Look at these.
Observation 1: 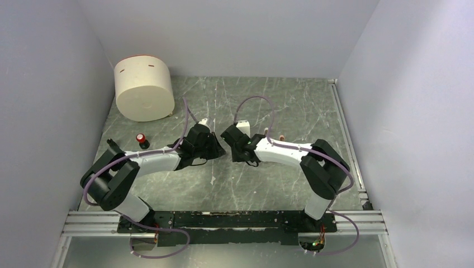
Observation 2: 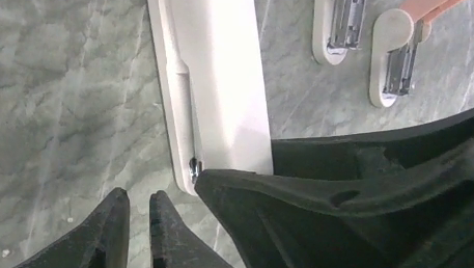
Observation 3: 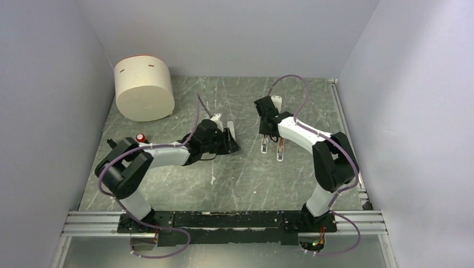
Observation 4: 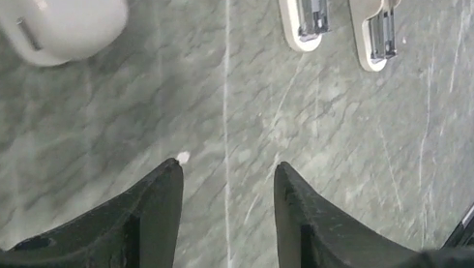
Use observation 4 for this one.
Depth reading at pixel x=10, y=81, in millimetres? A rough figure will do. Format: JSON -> {"result_mm": 158}
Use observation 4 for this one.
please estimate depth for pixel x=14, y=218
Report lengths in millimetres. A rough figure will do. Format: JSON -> {"result_mm": 164}
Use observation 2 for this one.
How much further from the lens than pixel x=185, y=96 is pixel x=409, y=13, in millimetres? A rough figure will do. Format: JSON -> {"result_mm": 100}
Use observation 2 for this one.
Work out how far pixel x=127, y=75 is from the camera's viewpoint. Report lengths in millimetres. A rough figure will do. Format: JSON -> {"result_mm": 189}
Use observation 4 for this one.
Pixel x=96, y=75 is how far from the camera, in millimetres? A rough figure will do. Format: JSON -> {"result_mm": 179}
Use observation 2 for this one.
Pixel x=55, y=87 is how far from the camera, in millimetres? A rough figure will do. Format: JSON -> {"result_mm": 166}
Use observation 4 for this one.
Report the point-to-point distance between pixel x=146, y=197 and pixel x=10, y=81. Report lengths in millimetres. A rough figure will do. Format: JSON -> {"result_mm": 91}
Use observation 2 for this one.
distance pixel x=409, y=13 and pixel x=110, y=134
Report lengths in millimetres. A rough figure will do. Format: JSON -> {"result_mm": 216}
